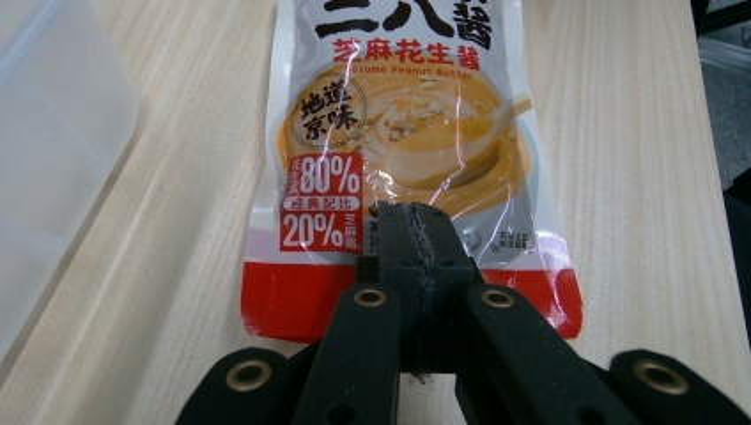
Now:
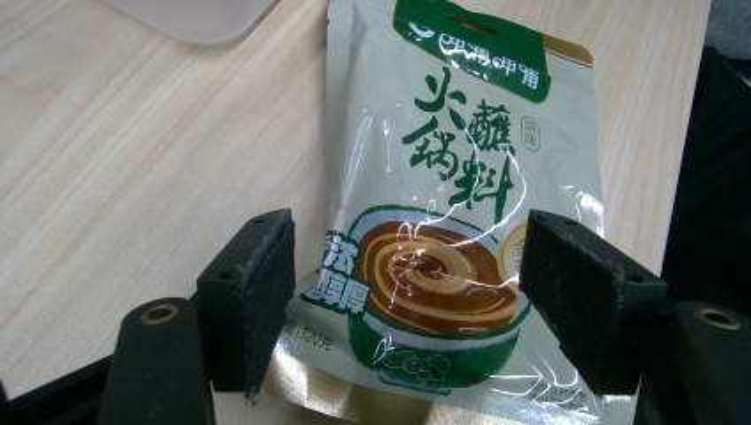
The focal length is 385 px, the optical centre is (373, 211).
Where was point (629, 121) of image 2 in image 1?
out of view
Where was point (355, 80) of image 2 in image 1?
out of view
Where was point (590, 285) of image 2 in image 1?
on the gripper
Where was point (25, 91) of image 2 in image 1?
out of view
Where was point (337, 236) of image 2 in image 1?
moved
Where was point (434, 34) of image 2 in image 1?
out of view
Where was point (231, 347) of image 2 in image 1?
on the gripper
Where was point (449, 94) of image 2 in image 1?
out of view
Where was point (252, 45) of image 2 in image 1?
out of view
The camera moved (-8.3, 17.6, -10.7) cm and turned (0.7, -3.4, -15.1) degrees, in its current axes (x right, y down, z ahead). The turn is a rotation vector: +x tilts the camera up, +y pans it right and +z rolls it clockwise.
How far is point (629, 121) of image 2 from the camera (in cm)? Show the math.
Match in image 1: out of view, so can't triangulate
Estimated depth ≈ 17.7 cm
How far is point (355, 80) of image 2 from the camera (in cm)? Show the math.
Match in image 1: out of view, so can't triangulate
Estimated depth ≈ 14.1 cm
